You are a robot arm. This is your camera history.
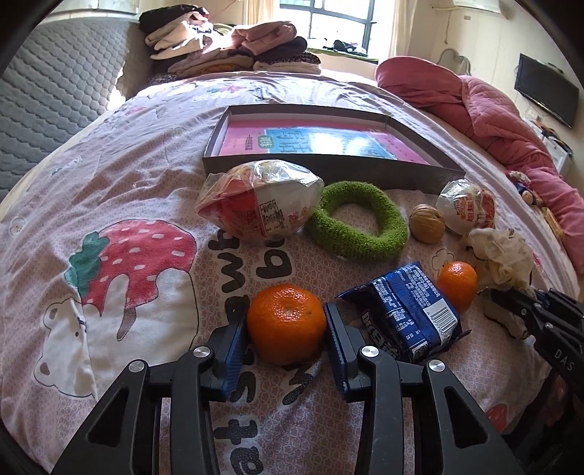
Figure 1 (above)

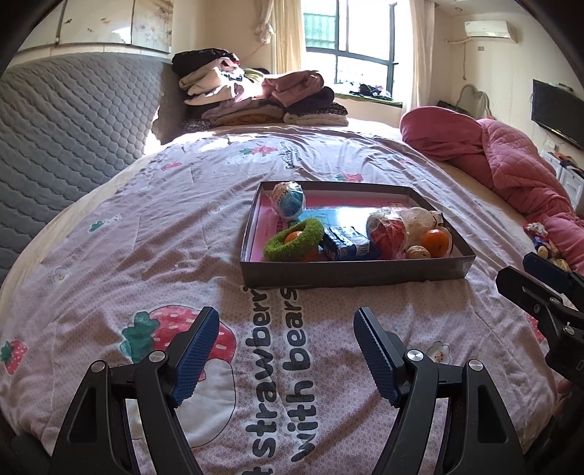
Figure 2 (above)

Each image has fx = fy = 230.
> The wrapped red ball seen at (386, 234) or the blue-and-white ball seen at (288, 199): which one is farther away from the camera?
the blue-and-white ball
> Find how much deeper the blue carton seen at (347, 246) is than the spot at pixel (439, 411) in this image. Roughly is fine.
approximately 12 centimetres
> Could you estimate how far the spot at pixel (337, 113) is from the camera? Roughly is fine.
approximately 114 centimetres
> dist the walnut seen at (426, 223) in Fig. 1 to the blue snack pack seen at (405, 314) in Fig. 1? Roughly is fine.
approximately 9 centimetres
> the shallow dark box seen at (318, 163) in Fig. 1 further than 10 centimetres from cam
yes
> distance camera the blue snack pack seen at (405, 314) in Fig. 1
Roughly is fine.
approximately 10 centimetres
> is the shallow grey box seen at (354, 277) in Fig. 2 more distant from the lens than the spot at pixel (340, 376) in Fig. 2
yes
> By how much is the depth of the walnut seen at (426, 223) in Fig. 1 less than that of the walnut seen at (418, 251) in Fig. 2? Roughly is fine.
8 centimetres
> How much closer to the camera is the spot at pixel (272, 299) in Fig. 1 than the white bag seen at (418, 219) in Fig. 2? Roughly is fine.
17 centimetres
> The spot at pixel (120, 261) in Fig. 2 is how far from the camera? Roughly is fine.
approximately 25 centimetres
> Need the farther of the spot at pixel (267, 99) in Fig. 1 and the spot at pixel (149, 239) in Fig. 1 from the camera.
the spot at pixel (267, 99) in Fig. 1
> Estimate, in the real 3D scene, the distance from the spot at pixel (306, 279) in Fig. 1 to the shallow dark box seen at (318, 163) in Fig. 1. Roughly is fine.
approximately 11 centimetres
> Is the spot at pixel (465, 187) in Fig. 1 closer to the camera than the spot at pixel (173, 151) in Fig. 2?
yes
